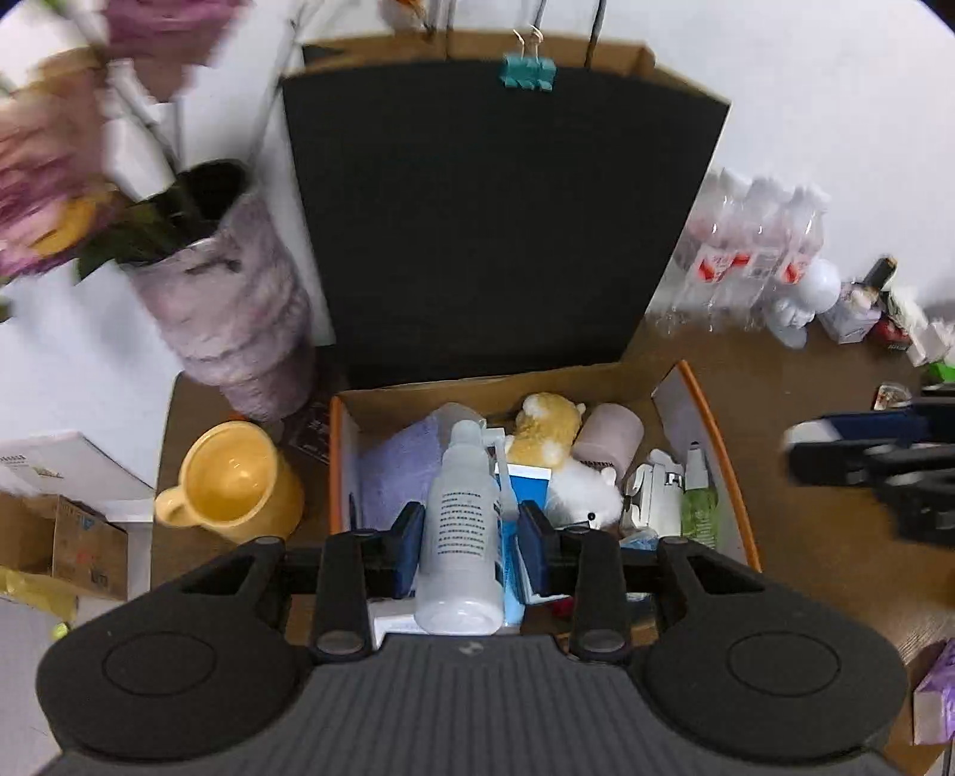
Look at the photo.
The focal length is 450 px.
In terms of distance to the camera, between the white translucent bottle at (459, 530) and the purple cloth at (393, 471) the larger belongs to the purple cloth.
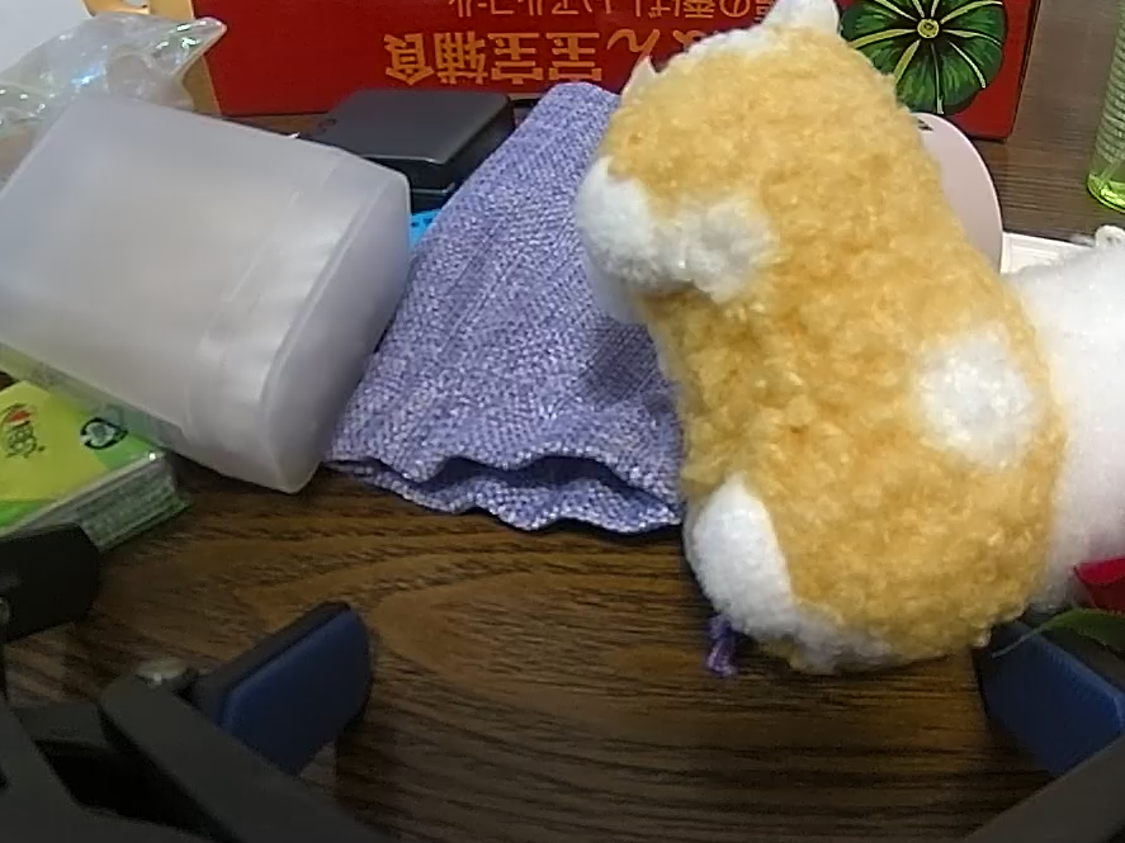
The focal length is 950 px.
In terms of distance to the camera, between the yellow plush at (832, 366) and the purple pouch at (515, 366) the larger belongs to the purple pouch.
